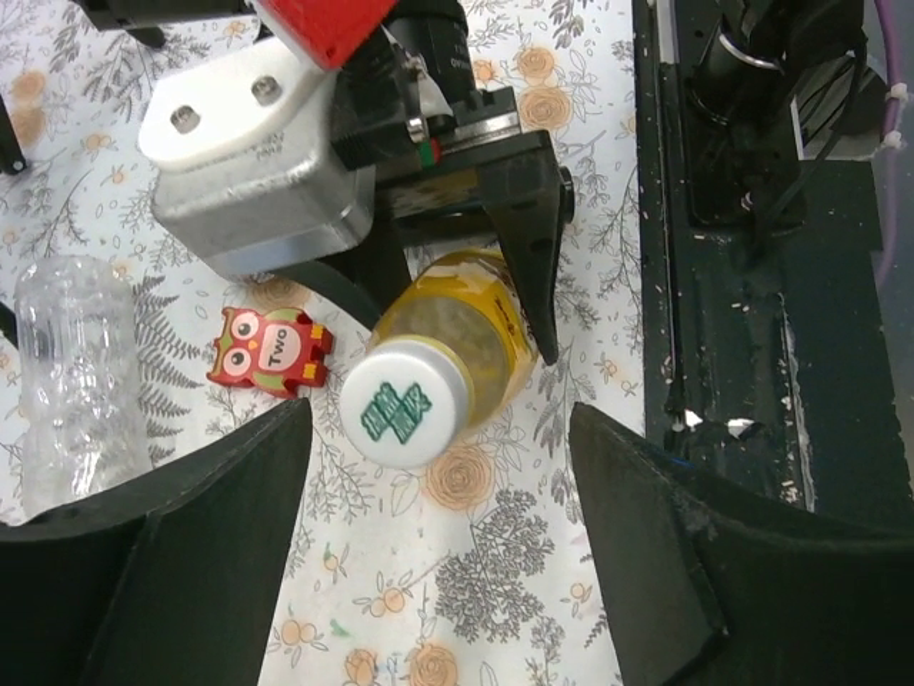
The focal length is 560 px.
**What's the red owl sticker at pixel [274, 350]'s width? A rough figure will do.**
66 mm

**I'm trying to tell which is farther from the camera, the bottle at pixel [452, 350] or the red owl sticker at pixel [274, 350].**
the red owl sticker

